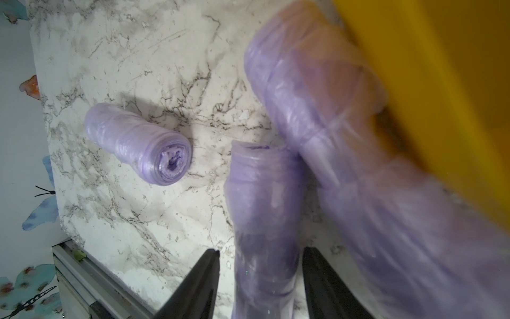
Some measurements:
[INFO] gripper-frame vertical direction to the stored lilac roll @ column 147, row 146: up
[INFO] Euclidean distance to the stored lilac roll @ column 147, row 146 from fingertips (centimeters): 9
